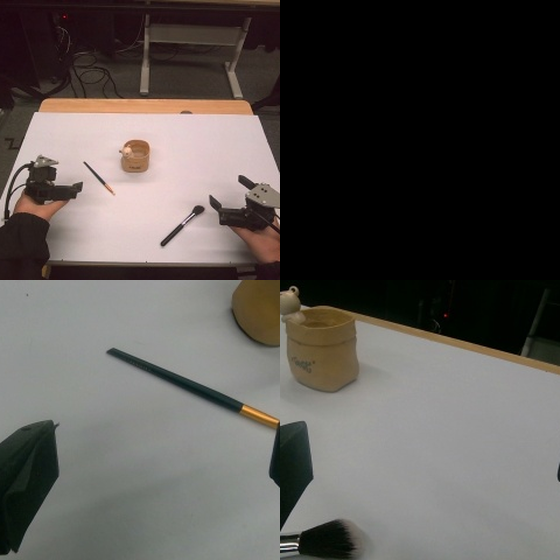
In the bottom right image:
camera to the cup seen at 322,350 distance pls
[m] Number only.
0.265

Which is closer: the point at 452,358, the point at 513,442?
point at 513,442

Could you check which is nearer to the camera, the point at 364,504 or the point at 467,440?
point at 364,504

For the log: distance between the point at 452,358 and the cup seen at 322,350, in m? Number only.
0.208

What's the range from the camera to the point at 511,418, in m? Number only.
0.285

Could you estimate how far the point at 355,444 is from the camera, in m? Number only.
0.231

